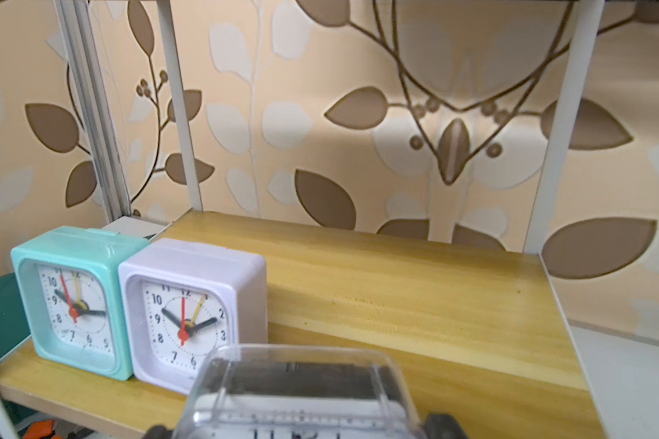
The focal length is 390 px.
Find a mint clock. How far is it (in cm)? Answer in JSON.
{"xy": [64, 263], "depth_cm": 17.7}
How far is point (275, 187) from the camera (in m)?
0.605
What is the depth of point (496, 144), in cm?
44.4
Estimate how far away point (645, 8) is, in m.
0.348
